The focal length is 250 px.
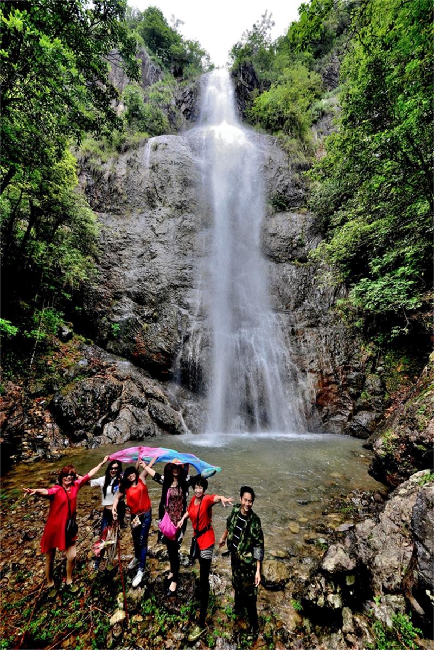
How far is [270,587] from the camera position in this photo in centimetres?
303

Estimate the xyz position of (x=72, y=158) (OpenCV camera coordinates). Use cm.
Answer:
(-513, -590, 884)

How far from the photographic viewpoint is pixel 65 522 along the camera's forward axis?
9.80 ft

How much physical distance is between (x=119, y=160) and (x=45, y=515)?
64.8ft

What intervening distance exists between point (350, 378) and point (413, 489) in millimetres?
7990

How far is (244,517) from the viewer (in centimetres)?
264

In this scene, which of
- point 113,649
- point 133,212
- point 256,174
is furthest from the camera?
point 256,174

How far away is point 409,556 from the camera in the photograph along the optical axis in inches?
111

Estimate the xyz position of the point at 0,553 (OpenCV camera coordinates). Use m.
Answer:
(-3.03, 3.19, 3.49)

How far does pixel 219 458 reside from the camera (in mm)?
7188

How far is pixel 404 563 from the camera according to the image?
9.09 feet

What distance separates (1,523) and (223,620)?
387 cm

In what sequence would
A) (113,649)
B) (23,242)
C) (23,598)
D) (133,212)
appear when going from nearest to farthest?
(113,649)
(23,598)
(23,242)
(133,212)

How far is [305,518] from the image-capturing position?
441 centimetres

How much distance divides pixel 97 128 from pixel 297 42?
5446 mm

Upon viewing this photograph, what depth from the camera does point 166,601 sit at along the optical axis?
9.13 ft

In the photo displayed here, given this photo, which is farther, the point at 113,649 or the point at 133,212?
the point at 133,212

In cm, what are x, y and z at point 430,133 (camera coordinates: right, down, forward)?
(493, -442, 576)

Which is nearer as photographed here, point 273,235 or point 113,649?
point 113,649

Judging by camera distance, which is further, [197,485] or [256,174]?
[256,174]

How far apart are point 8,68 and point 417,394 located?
11230 mm

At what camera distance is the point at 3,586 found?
118 inches

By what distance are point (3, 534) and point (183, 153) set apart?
20980 millimetres
